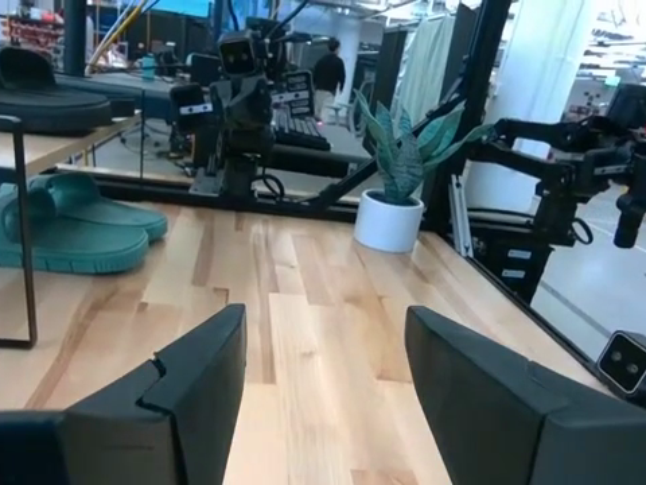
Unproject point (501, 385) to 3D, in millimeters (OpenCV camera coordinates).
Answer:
(27, 22, 69)

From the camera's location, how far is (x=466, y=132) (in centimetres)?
71.9

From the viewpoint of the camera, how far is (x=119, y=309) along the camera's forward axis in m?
0.397

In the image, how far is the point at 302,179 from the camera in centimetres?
92.8

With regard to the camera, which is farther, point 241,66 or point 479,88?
point 479,88

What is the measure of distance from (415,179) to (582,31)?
11.087 ft

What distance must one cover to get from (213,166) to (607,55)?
134.33 inches

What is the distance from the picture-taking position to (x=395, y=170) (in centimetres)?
65.2

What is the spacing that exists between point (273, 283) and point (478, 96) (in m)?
0.447

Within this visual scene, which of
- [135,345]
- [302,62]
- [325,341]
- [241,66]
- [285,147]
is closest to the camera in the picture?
[135,345]

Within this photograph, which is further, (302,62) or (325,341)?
(302,62)

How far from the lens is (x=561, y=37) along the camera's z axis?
3319 millimetres

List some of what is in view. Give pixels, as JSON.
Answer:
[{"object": "teal slides", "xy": [35, 231]}]

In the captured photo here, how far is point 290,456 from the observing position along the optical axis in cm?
28.8

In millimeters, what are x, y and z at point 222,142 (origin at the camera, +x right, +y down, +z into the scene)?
(-163, -162, 697)

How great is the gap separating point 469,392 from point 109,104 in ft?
1.628

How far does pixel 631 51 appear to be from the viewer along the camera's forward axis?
3.104 m

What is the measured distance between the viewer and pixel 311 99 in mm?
565
